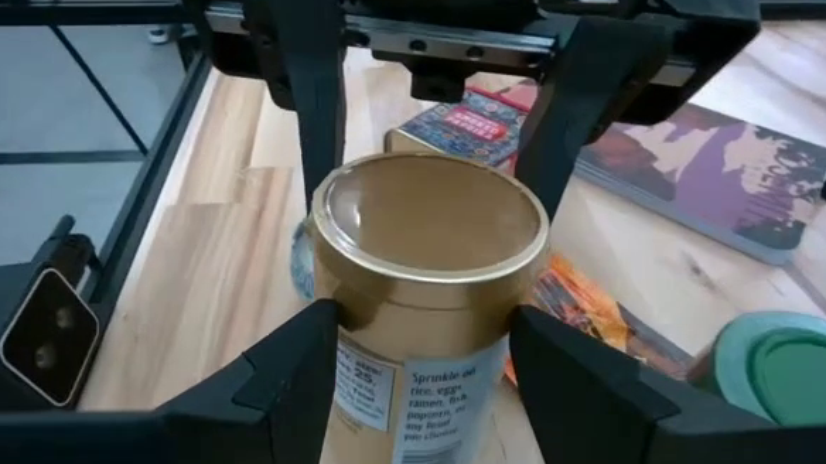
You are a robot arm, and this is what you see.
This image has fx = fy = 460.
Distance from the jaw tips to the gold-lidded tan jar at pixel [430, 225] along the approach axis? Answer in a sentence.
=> The approach depth from the fingertips to the gold-lidded tan jar at pixel [430, 225] is about 6 mm.
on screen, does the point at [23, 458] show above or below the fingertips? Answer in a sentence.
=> The point at [23, 458] appears below the fingertips in the image.
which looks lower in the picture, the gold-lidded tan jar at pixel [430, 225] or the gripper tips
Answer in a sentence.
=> In the picture, the gripper tips appear lower than the gold-lidded tan jar at pixel [430, 225].
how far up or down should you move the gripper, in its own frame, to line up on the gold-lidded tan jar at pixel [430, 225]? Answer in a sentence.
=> The up/down offset of the gold-lidded tan jar at pixel [430, 225] from the tool axis, in the gripper frame, is 22 mm up.
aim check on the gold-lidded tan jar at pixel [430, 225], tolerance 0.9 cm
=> no
